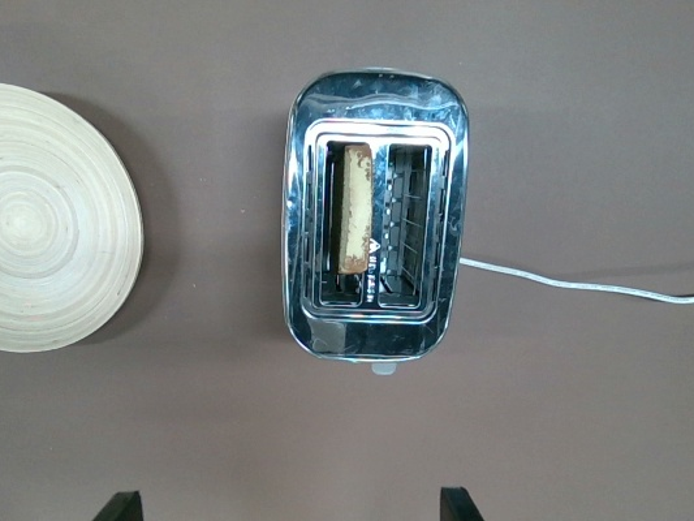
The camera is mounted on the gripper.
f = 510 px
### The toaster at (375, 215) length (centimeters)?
24.8

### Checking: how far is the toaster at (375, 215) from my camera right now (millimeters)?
427

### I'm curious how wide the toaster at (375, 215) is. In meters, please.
0.153

